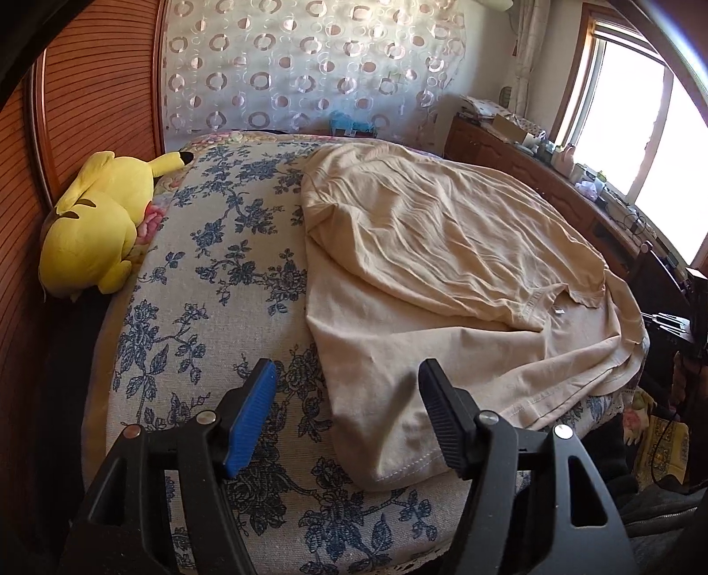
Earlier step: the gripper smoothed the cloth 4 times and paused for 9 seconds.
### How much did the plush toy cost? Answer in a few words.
Can't tell from the photo.

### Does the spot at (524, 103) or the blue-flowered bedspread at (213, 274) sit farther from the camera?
spot at (524, 103)

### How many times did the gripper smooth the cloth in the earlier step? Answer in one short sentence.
It smoothed the cloth 4 times.

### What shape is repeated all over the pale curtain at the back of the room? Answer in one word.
Circles

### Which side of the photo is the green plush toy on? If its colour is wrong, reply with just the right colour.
Yellow

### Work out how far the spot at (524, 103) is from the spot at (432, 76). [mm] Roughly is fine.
750

